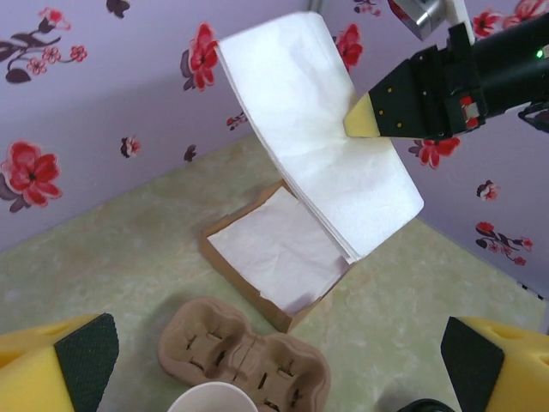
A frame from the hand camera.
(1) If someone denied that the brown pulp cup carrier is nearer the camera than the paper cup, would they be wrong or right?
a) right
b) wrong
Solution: a) right
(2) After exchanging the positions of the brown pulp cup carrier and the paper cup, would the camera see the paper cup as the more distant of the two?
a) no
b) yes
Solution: b) yes
